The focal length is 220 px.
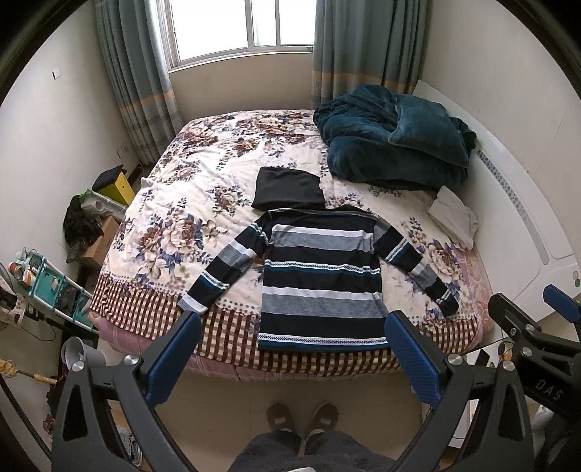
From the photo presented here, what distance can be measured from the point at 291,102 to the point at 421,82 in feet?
3.494

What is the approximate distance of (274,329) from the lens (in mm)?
625

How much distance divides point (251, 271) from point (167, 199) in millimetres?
591

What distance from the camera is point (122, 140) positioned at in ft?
5.113

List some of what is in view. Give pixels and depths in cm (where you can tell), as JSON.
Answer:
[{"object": "rack", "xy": [55, 287]}, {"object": "white folded cloth", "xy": [454, 216], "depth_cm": 83.5}, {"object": "crumpled teal blanket", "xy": [396, 138], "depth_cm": 79.6}, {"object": "floral bedspread", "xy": [189, 203], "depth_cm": 91.2}, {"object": "striped long-sleeved sweater", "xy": [320, 276], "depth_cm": 73.1}, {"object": "folded black garment", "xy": [289, 189], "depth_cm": 91.3}]

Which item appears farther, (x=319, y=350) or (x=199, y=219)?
(x=199, y=219)

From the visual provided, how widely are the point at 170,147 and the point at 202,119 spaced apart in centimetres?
42.0

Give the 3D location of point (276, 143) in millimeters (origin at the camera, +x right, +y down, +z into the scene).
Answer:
(-83, -588, 1187)

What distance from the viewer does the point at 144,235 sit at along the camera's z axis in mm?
825

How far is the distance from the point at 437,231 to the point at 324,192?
1.830ft

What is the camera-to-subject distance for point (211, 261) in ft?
2.474

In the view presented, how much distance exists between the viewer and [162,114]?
1.459m

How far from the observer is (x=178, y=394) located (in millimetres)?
848

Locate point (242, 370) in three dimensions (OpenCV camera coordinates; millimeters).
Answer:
(-153, 387, 604)

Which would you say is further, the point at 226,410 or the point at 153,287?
the point at 226,410

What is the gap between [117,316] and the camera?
620 mm

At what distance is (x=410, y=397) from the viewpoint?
2.766ft

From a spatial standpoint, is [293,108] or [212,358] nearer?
[212,358]
